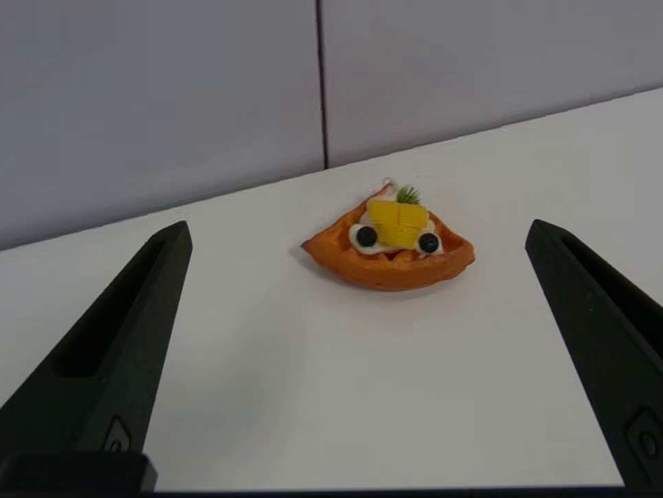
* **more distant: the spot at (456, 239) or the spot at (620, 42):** the spot at (620, 42)
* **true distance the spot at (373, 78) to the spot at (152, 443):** 28.8 centimetres
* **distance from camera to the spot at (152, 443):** 27.5 centimetres
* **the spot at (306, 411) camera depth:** 28.2 centimetres
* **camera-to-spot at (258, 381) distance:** 29.2 centimetres
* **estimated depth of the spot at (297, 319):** 31.3 centimetres
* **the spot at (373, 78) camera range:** 32.5 centimetres
